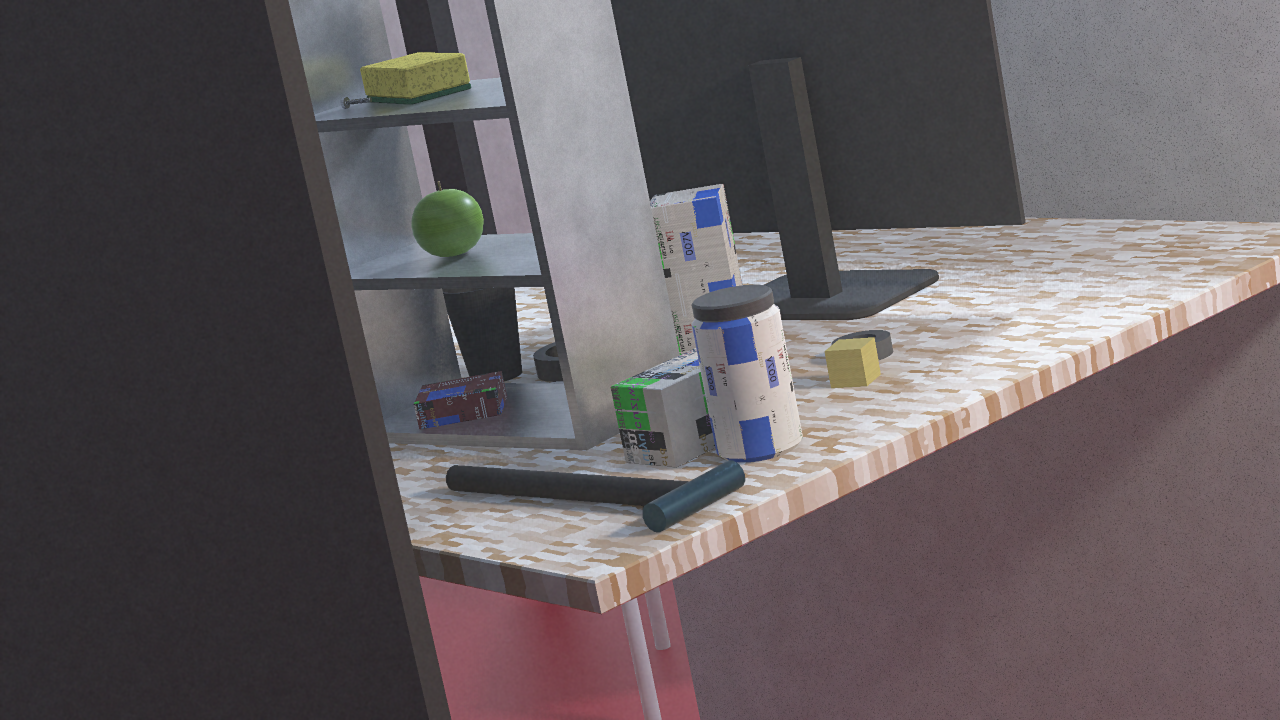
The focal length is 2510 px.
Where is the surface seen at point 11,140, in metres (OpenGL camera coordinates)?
(-0.542, 0.189, -2.160)

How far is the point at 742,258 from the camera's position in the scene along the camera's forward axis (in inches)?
124.12

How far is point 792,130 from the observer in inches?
109.17

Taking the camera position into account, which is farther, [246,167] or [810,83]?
[810,83]

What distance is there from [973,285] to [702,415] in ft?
1.818

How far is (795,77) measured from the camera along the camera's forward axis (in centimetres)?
275.9

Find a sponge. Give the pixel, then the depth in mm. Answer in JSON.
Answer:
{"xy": [416, 78], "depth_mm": 2503}

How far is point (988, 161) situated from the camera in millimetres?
2656

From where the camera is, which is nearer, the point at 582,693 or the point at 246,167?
the point at 246,167

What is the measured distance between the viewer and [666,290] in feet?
8.303

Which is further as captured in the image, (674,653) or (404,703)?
(674,653)

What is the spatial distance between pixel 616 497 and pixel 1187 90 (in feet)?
3.196

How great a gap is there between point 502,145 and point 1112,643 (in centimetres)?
348.6

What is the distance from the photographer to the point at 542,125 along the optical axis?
2384mm

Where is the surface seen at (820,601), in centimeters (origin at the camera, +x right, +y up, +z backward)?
(25.8, -34.5, -357.5)

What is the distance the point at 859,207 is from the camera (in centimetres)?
278.1

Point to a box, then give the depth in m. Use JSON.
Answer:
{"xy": [460, 400], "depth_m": 2.581}

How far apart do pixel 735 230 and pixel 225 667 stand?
969 millimetres

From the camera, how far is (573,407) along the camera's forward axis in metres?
2.429
